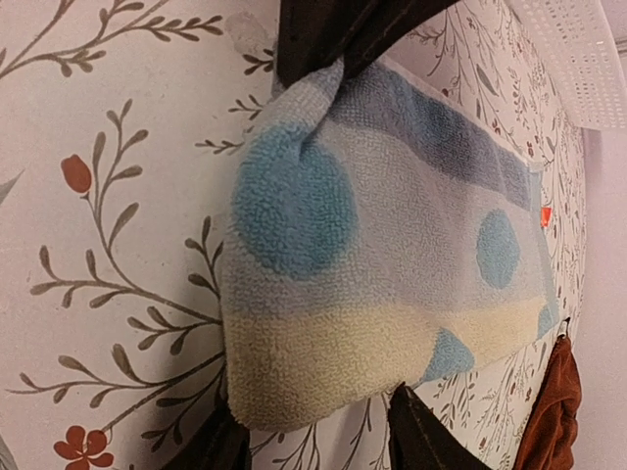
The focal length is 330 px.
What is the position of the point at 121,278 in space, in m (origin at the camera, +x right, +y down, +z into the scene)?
(-0.051, 0.012, 0.077)

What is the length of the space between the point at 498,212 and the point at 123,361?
0.186 meters

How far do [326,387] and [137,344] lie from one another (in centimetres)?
5.2

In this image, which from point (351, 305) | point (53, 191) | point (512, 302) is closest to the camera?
point (53, 191)

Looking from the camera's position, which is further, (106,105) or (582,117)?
(582,117)

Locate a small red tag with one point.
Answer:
(544, 215)

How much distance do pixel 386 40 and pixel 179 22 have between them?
0.064 m

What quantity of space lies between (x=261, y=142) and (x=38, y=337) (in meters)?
0.078

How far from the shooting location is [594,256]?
0.423m

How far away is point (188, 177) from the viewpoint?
8.9 cm

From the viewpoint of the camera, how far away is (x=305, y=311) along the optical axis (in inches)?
3.28

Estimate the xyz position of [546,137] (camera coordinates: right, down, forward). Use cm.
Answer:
(25.1, -10.3, 29.3)

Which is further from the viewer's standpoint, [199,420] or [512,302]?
[512,302]

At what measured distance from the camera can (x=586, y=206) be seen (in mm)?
454

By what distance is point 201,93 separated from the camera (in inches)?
3.56

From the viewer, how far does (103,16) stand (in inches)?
2.79

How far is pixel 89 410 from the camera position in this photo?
68 millimetres

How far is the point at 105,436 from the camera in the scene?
69 millimetres
